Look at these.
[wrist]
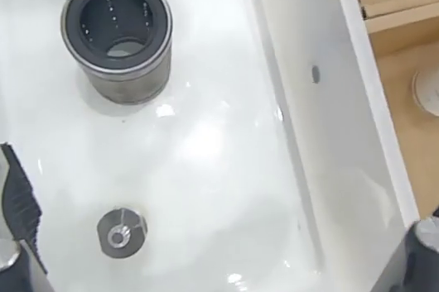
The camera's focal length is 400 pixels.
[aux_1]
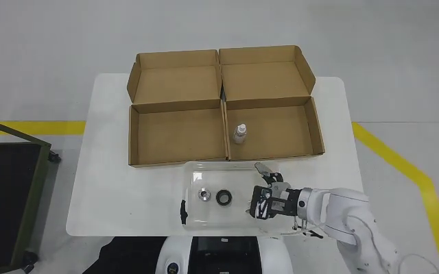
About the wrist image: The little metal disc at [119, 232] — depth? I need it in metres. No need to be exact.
0.19 m

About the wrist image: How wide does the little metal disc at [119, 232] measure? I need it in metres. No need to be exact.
0.02 m

